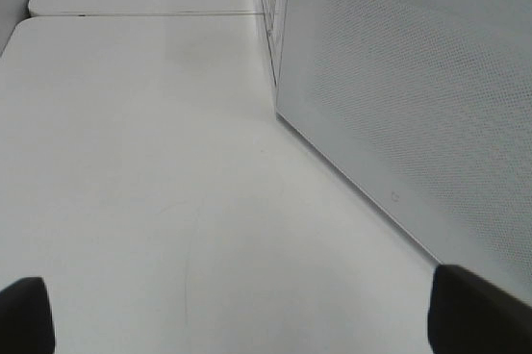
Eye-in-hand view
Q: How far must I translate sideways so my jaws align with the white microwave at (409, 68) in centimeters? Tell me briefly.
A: 12.8 centimeters to the right or so.
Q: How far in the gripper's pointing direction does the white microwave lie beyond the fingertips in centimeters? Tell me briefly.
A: 24.6 centimeters from the fingertips.
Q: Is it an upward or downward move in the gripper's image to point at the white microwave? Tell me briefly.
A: That's a move up.
